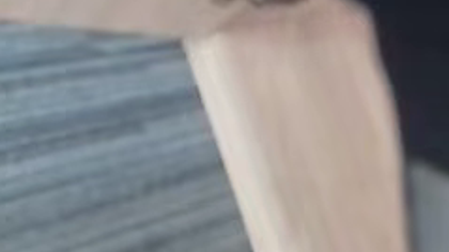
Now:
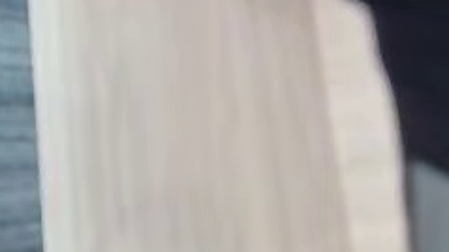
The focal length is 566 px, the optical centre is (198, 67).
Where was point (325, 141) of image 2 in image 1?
out of view
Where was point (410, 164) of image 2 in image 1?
on the gripper
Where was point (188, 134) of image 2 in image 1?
[345, 164]
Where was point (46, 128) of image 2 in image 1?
[240, 185]
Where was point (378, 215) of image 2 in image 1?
out of view
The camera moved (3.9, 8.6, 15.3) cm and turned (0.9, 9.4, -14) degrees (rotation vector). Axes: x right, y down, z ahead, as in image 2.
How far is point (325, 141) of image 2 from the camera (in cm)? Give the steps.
In image 1: out of view, so can't triangulate
Depth by eye ≈ 65.2 cm
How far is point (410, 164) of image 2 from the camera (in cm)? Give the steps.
In image 1: it moves with the camera, so can't triangulate
Depth by eye ≈ 5.7 cm
